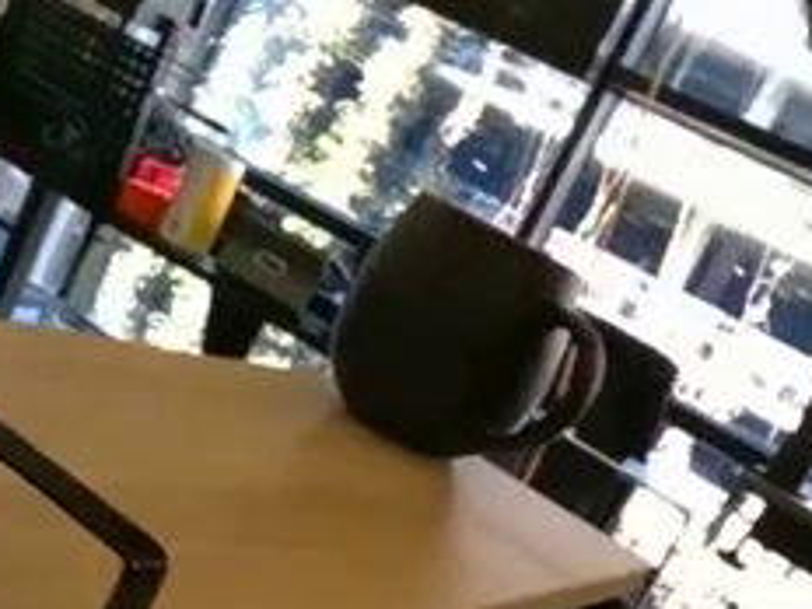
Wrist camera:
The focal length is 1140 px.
[request] Find the distance between the black mug and the camera. A rough figure will do. Write numbers in words.
[reply] fifty centimetres
[request] Find the distance between the handle and the camera. A rough figure will do. Write numbers in words.
[reply] fifty-three centimetres
[request] What would you say the width of the black mug is? A rough figure will do. Write numbers in words.
[reply] twelve centimetres
